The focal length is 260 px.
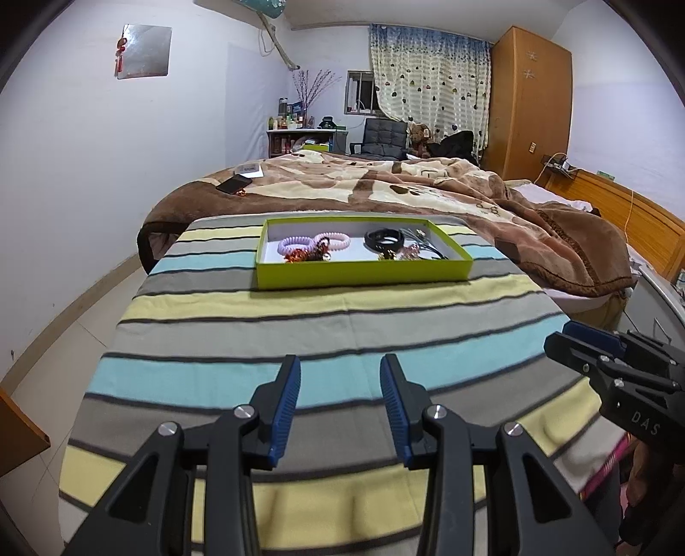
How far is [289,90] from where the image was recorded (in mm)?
2283

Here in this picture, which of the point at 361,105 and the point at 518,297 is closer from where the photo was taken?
the point at 518,297

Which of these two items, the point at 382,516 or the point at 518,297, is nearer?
the point at 382,516

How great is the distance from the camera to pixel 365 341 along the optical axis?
0.238 metres

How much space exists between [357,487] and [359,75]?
3.164 metres

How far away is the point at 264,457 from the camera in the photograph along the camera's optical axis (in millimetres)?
64

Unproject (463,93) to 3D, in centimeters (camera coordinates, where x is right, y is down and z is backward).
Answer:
(127.1, -205.2, -186.9)

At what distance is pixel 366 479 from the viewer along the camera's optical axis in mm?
133

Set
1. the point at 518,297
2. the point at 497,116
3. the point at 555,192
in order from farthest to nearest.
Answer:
the point at 497,116 → the point at 555,192 → the point at 518,297

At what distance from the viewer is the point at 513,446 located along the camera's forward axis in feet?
0.181

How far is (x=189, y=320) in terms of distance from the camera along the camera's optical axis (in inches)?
9.49

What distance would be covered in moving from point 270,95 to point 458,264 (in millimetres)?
2769

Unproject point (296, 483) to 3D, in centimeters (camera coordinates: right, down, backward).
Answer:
(-2.6, 11.6, -12.9)

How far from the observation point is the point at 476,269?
36.3 centimetres

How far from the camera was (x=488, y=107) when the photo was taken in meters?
1.807

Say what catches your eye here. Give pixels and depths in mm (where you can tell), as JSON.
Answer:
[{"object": "pink coil hair tie", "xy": [338, 242]}, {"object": "brown blanket", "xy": [385, 188], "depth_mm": 952}, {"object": "lime green tray", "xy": [363, 272], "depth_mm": 302}, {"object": "striped cloth", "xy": [300, 308], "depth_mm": 271}, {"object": "phone", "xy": [233, 184], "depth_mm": 865}, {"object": "black band", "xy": [383, 238]}]

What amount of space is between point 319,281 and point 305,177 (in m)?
0.906

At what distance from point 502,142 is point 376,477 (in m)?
2.394
